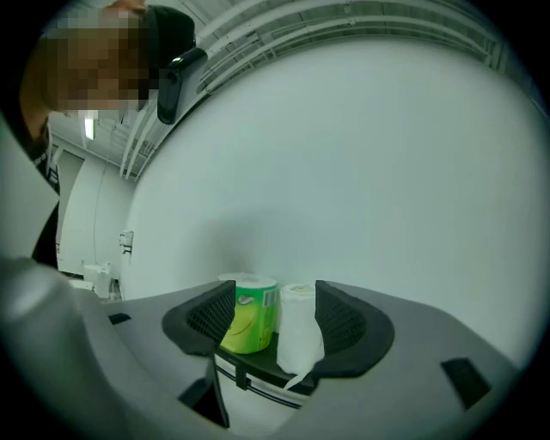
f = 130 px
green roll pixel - <248, 314>
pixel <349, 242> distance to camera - 18 centimeters.
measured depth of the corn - Not visible.
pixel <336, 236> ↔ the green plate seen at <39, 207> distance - Not in view.
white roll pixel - <299, 332>
